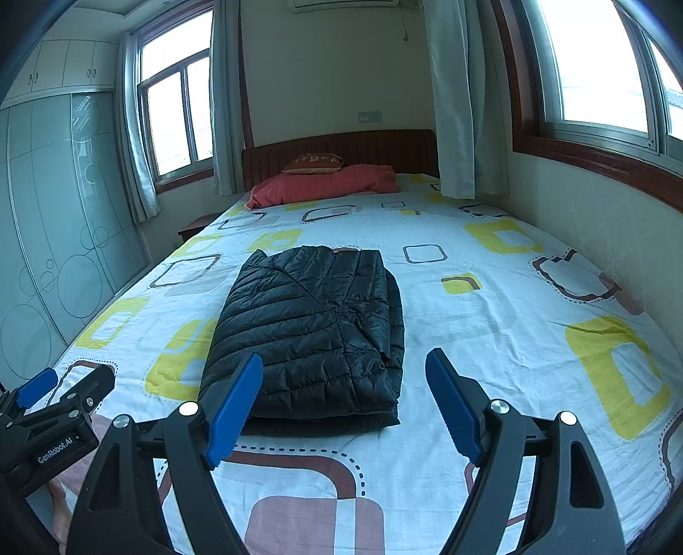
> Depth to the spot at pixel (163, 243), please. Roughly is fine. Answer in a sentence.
It's roughly 2.09 m from the lens.
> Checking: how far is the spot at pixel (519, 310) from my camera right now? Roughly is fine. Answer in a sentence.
The depth is 0.37 m.
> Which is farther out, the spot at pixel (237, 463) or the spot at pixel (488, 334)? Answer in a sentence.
The spot at pixel (488, 334) is the farther one.
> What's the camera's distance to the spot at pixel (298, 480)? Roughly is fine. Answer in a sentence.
The camera is 0.21 m from the spot at pixel (298, 480).
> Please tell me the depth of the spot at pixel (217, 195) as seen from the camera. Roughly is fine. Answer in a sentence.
That's 1.88 m.
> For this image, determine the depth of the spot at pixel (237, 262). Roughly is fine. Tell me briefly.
Roughly 0.70 m.
